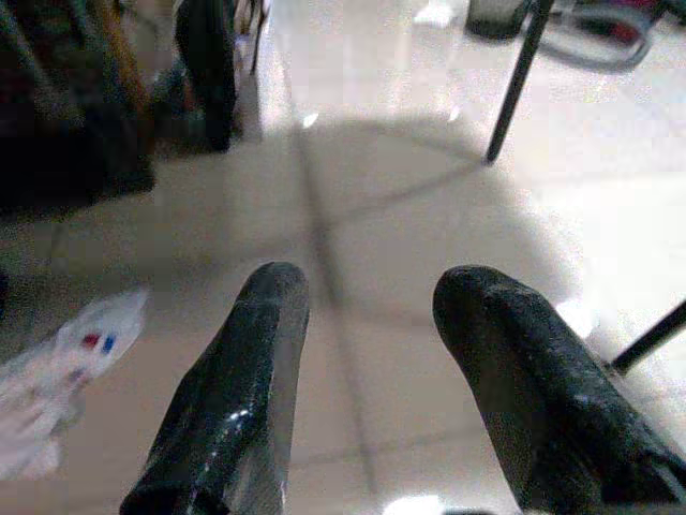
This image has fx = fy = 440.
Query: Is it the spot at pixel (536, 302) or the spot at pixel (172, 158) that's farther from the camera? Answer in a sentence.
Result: For the spot at pixel (536, 302) versus the spot at pixel (172, 158), the deeper object is the spot at pixel (172, 158).
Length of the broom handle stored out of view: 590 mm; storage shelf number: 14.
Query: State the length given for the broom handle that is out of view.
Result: 590 mm
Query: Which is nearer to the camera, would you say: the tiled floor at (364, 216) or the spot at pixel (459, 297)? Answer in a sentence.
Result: Between the tiled floor at (364, 216) and the spot at pixel (459, 297), the one closer to the camera is the spot at pixel (459, 297).
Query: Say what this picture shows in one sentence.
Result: Two shiny black gripper fingers point out over a pale tiled floor, with a plastic bag and some dark objects around them.
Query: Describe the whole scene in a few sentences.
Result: Two glossy black gripper fingers extend from the bottom of the view over a light, reflective tiled floor with a shadow across it. A crumpled whitish plastic bag with red and blue marks lies on the left, and dark clutter sits in the upper left. Thin dark legs stand on the right, and a grey looped tube or cable is in the upper right corner.
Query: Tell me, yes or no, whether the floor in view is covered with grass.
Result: No, the floor is covered with pale tiles.
